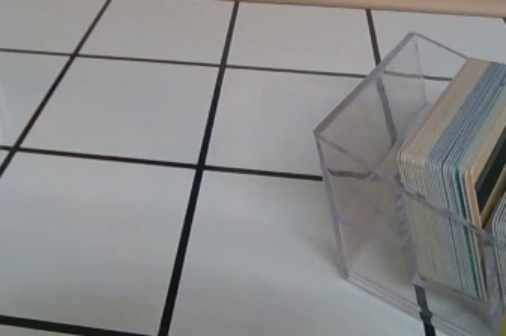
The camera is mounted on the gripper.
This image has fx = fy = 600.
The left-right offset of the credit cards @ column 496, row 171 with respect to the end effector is 0.101 m to the right.
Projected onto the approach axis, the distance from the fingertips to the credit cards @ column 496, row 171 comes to 0.105 m.
